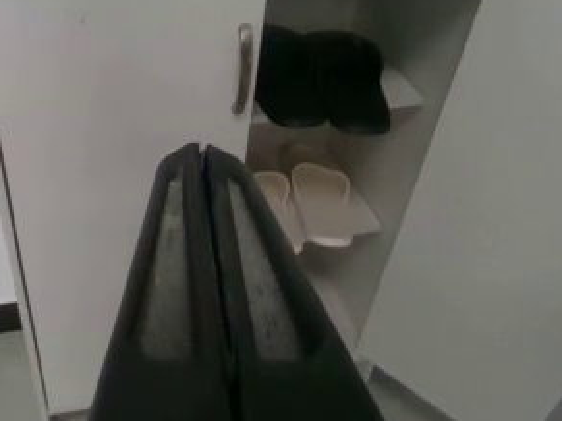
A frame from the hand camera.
From the camera, how far is the spot at (365, 155) in cm?
88.7

camera distance: the spot at (514, 284) less than the spot at (213, 132)? Return a boolean.
False

What's the camera's distance to the spot at (474, 155) in cm?
70.7

Tell me how far into the scene the spot at (360, 300) sits, measured from the camera. Use cm.
93.5

please estimate depth for the spot at (14, 327)
Use cm.
102.1

Where along the depth axis is the spot at (532, 238), counting from the camera in cm?
72.9

How far are the spot at (360, 300) and the spot at (514, 284) from each other in cm?
22.4

